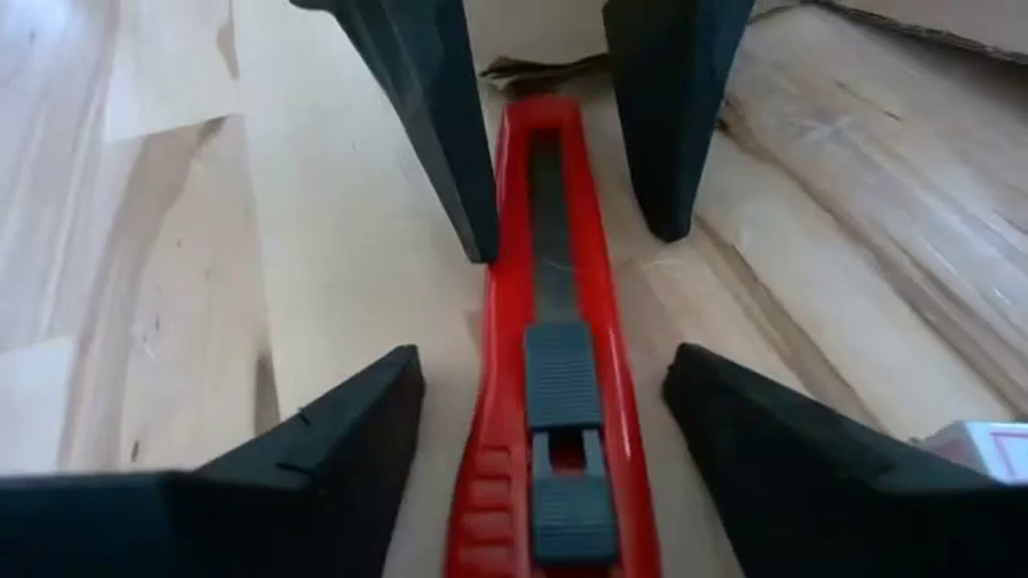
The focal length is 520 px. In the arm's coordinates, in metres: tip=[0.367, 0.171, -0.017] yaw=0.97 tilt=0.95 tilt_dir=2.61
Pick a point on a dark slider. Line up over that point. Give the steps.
Dark slider: at (561, 400)
Going straight down, the gripper lands at: (565, 378)
Offset right in the image: about -0.001 m
Offset up in the image: about -0.011 m
Image right, in the arm's axes = (cos(yaw), sin(yaw)) = (cos(0.97), sin(0.97)) = (0.565, 0.825)
Image up, in the arm's axes = (-sin(yaw), cos(yaw)) = (-0.825, 0.565)
Move = offset right * image right + offset up * image up = -0.001 * (0.565, 0.825) + (-0.011) * (-0.825, 0.565) = (0.009, -0.007) m
New position = tip + move = (0.367, 0.171) + (0.009, -0.007) = (0.376, 0.164) m
Length of the move = sqrt(0.009^2 + (-0.007)^2) = 0.011 m
Lined up before the move (within 0.02 m)? 0.011 < 0.02, so yes
